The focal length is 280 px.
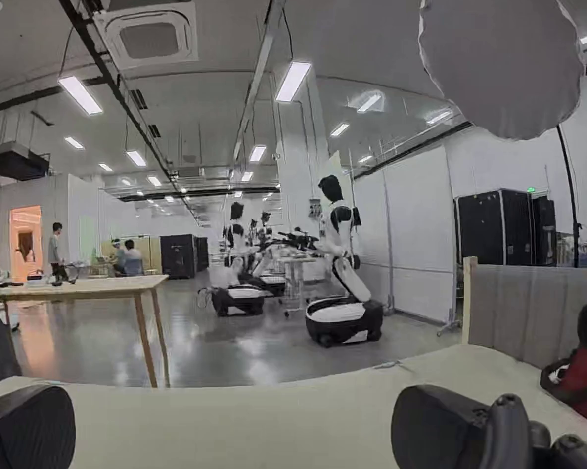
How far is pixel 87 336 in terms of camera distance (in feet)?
8.469

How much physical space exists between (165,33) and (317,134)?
14.118 ft

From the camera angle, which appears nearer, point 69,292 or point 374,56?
point 69,292

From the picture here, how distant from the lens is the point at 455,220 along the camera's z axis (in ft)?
13.793

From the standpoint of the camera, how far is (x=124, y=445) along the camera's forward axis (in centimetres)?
47.1

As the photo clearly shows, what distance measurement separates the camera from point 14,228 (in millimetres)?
4642

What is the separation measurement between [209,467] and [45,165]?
761.1 cm

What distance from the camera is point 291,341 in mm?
2636

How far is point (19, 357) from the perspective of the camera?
1615mm

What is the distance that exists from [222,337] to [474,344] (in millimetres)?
2431

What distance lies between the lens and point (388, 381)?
865mm

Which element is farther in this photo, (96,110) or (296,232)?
(96,110)

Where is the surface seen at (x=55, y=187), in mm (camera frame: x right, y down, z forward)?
(-5649, -1270, 5057)

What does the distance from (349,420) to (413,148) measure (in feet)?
31.376

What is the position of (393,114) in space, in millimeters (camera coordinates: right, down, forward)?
(3255, -3716, 8147)

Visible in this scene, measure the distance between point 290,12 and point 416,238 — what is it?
14.848 ft

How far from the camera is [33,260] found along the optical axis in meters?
4.830

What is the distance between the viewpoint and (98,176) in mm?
7486

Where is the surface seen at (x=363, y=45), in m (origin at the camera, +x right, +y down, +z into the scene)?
(1.742, -4.159, 5.340)

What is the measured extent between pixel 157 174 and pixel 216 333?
6990mm

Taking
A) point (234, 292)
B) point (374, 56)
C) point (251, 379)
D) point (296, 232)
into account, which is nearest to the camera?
point (251, 379)

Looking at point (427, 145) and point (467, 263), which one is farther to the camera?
point (427, 145)

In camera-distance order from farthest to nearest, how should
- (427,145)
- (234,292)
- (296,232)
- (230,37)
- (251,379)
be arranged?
(427,145)
(230,37)
(234,292)
(296,232)
(251,379)
